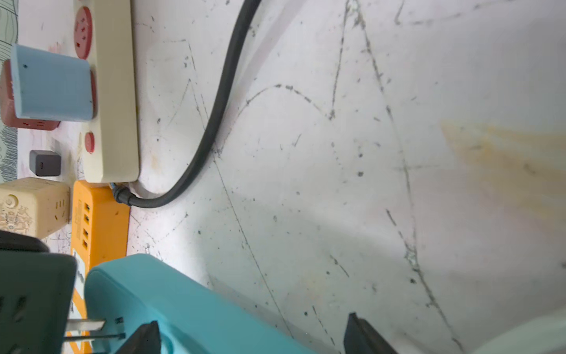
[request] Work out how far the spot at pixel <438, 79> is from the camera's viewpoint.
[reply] Its depth is about 10.0 cm.
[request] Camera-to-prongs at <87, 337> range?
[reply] 10.6 cm or so.
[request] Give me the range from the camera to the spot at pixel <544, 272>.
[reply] The spot at pixel <544, 272> sits about 8.6 cm away.
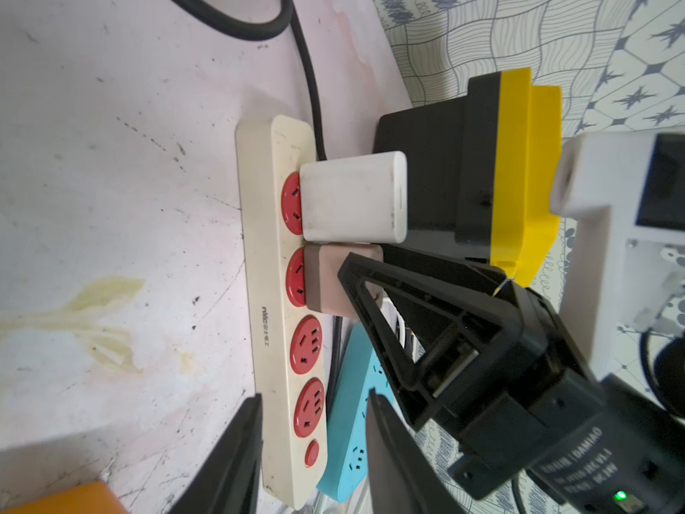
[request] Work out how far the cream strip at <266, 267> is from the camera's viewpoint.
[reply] Its depth is about 17.5 cm.
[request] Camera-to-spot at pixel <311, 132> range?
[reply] 18.8 cm or so.
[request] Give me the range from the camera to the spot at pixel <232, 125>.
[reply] The spot at pixel <232, 125> sits about 16.5 cm away.
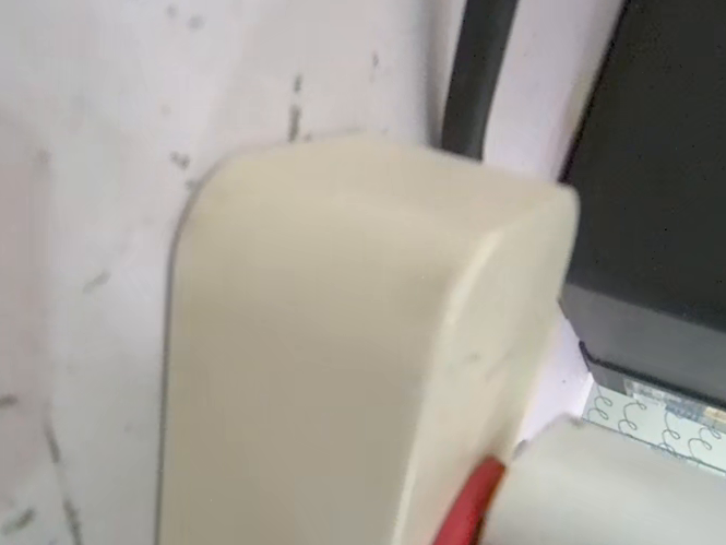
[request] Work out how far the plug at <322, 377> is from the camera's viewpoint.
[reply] Its depth is about 6.7 cm.
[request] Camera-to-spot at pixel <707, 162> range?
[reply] 21.1 cm or so.
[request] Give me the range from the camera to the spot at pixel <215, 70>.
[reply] The spot at pixel <215, 70> sits about 7.0 cm away.
